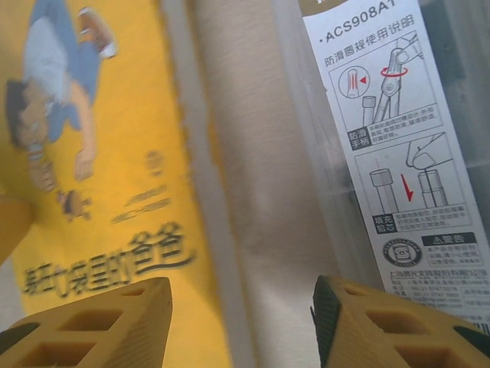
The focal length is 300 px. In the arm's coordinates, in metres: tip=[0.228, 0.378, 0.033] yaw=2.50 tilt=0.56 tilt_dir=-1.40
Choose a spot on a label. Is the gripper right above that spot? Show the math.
Label: at (373, 53)
Going straight down, the gripper lands at: (269, 267)
Offset right in the picture ≈ 0.034 m
Offset up in the picture ≈ 0.069 m
Picture right, in the arm's axes = (cos(yaw), sin(yaw)) = (cos(2.50), sin(2.50)) = (-0.801, 0.598)
Picture up, in the arm's axes = (-sin(yaw), cos(yaw)) = (-0.598, -0.801)
Move = offset right * picture right + offset up * picture up = 0.034 * (-0.801, 0.598) + 0.069 * (-0.598, -0.801) = (-0.068, -0.035) m
Goal = tip + move = (0.228, 0.378) + (-0.068, -0.035) = (0.160, 0.343) m
Distance to move = sqrt((-0.068)^2 + (-0.035)^2) = 0.076 m
Lined up (within 0.02 m)? 0.076 >= 0.02, so no
